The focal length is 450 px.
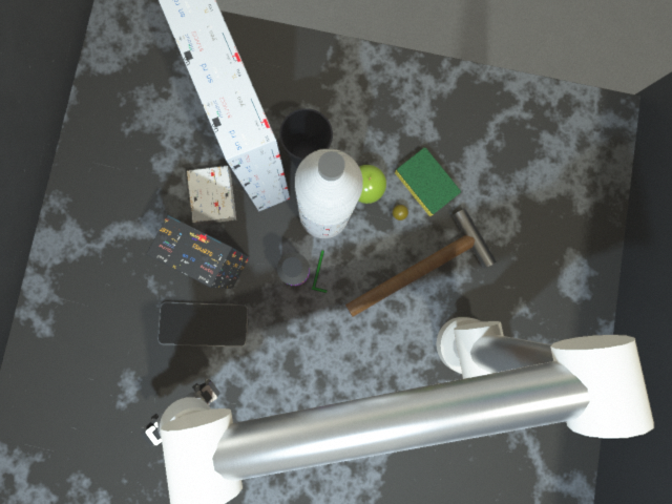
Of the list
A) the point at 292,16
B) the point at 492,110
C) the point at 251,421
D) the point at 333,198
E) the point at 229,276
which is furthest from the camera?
the point at 292,16

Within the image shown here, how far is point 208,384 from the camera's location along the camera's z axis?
0.656 meters

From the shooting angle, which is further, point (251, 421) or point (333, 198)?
point (333, 198)

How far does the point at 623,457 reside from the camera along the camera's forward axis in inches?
28.97

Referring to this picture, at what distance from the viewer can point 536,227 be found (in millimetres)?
826

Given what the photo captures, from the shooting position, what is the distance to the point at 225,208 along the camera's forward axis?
2.530 ft

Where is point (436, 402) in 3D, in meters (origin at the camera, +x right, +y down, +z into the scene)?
(0.096, 0.145, 0.430)

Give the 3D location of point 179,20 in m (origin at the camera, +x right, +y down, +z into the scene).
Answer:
(-0.177, -0.261, 0.505)

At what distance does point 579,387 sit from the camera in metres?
0.413

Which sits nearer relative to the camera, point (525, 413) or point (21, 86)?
point (525, 413)

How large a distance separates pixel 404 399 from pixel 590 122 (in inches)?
27.69

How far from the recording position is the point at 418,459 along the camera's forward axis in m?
0.775

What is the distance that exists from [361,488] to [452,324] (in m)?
0.320

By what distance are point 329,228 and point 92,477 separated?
0.572m

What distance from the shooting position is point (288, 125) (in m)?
0.726

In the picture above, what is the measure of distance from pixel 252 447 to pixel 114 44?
75.4 cm

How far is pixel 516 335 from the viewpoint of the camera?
2.640ft
